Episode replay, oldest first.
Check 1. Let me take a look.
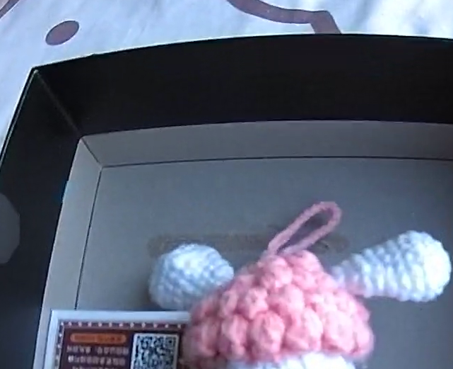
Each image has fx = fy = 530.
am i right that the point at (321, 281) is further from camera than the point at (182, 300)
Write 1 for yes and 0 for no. 0
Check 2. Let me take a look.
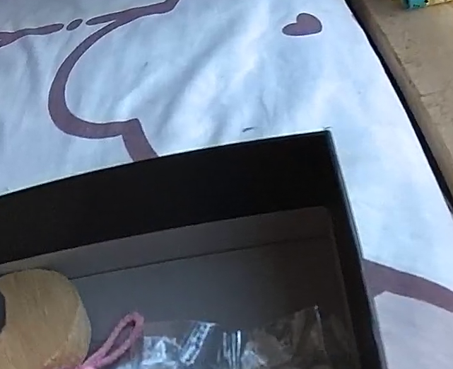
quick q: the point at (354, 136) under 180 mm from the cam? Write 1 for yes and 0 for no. 0
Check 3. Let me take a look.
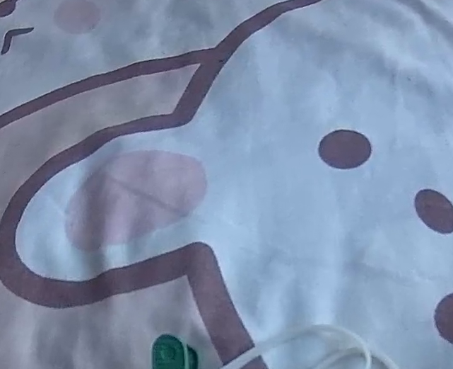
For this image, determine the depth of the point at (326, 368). 154 mm.
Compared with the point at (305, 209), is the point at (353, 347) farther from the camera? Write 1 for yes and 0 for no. 0
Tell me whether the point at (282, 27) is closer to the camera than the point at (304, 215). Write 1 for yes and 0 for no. 0
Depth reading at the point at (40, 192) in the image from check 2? 191 mm.
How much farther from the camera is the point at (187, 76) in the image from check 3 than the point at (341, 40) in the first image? 89 mm.
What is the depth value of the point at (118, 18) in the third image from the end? 291 mm.
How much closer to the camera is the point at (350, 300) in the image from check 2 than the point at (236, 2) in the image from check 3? 108 mm.
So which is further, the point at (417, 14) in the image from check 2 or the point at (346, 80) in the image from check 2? The point at (417, 14) in the image from check 2.
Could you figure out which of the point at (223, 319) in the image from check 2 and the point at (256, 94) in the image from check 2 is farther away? The point at (256, 94) in the image from check 2.
